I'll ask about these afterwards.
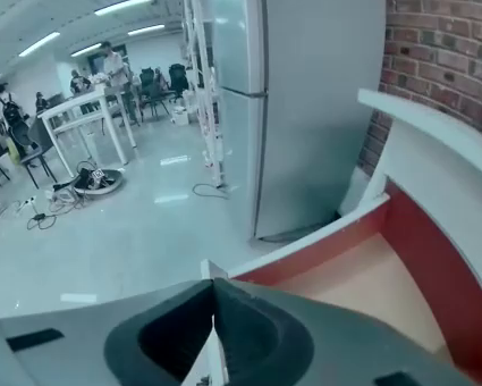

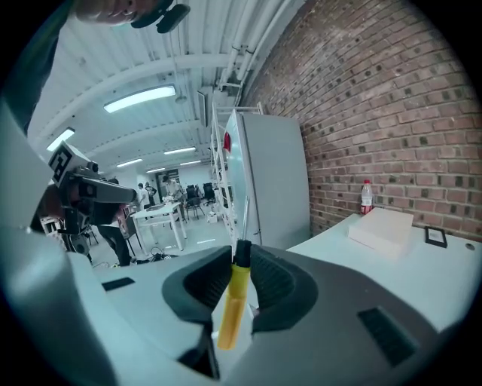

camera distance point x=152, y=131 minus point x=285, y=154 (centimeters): 174.5
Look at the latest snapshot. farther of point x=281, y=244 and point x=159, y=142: point x=159, y=142
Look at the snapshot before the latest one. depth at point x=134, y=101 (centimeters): 294.4
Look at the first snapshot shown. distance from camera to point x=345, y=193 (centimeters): 86.9
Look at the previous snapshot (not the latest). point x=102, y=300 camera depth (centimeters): 59.1
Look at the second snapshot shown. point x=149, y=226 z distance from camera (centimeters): 170.1
